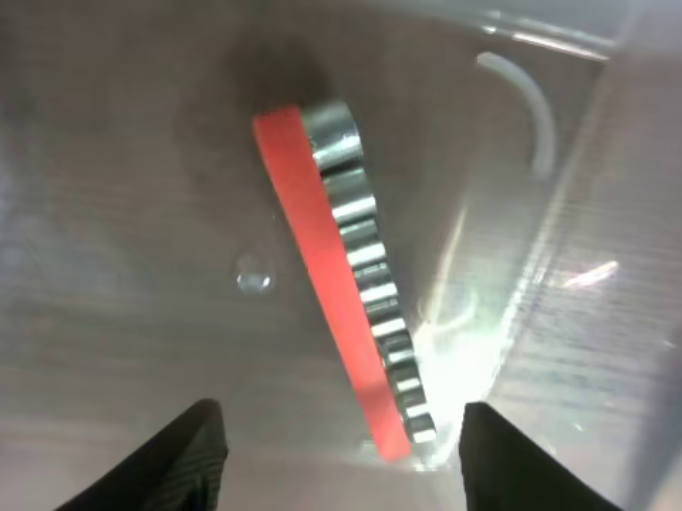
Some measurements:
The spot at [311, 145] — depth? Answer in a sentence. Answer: From where the picture was taken, the spot at [311, 145] is about 4.2 in away.
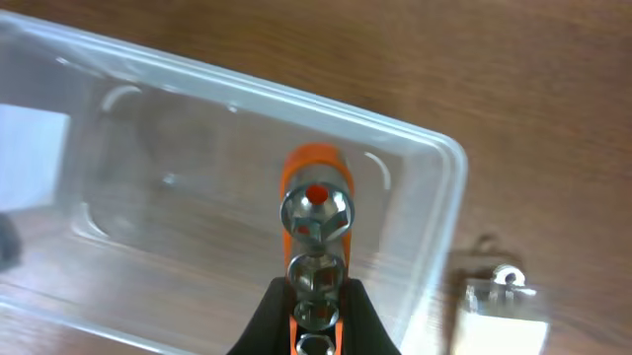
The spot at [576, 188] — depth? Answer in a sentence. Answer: From where the picture was taken, the spot at [576, 188] is about 11.4 in away.
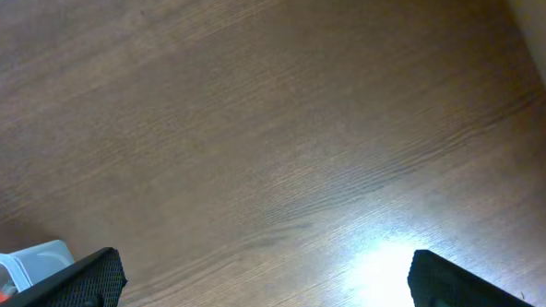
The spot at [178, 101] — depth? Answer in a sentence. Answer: From where the picture was taken, the spot at [178, 101] is about 14.6 in away.
